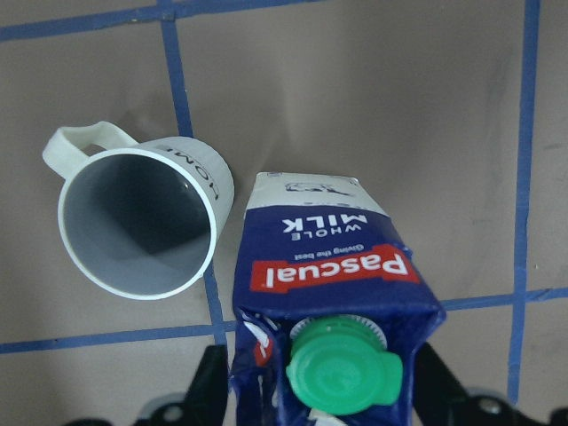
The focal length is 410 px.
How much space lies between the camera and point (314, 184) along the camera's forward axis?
26.1cm

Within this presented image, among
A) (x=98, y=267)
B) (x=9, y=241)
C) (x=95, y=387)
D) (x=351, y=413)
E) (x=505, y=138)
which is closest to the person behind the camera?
(x=351, y=413)

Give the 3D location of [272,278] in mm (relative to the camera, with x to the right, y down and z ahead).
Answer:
(-5, 24, 149)

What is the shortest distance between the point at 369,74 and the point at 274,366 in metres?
0.218

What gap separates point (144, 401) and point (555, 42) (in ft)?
1.393

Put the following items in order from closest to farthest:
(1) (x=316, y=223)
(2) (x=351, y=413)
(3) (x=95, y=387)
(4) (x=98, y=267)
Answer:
(2) (x=351, y=413) → (1) (x=316, y=223) → (4) (x=98, y=267) → (3) (x=95, y=387)

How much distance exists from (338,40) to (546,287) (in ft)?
0.822

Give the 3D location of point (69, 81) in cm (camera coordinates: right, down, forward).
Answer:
(-15.1, -9.2, 28.8)

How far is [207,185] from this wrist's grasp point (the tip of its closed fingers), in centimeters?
10.9

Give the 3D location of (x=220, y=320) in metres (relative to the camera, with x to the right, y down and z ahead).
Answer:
(-0.054, 0.089, 0.339)

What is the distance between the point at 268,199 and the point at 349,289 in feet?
0.316

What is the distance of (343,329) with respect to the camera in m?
0.127

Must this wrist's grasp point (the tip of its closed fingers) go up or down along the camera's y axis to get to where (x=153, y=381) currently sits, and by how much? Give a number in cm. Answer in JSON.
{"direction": "down", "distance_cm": 8.7}

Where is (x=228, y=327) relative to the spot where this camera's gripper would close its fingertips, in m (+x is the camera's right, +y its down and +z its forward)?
(-0.059, 0.037, 0.181)

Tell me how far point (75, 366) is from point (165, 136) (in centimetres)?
21.6

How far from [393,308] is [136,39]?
250 millimetres

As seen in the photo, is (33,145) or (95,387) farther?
(95,387)

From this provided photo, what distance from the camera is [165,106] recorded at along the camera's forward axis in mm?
292

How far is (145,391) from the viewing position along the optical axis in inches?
14.12

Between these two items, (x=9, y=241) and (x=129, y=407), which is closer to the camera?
(x=9, y=241)

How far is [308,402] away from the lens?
129mm

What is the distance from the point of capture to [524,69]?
0.283 meters

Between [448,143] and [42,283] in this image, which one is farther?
[42,283]

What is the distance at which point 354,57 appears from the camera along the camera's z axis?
0.281m

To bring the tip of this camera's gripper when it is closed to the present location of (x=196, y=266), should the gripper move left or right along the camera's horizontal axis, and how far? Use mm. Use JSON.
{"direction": "left", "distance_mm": 63}

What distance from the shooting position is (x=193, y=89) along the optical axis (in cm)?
28.9

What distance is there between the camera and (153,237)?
0.958 ft
